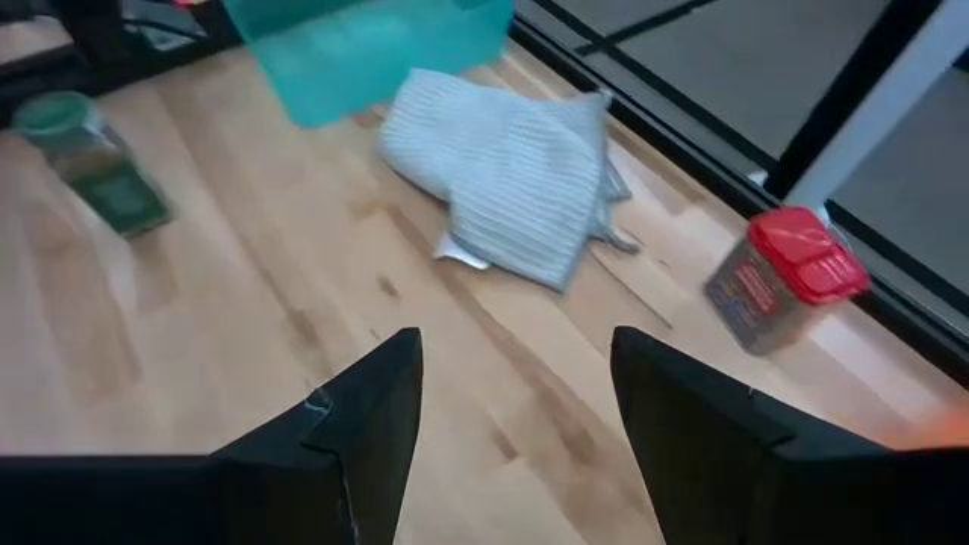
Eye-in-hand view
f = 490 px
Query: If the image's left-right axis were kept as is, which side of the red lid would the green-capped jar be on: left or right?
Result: Left
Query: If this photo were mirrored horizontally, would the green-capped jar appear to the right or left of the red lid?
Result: Right
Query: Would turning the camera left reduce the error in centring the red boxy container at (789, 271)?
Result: No
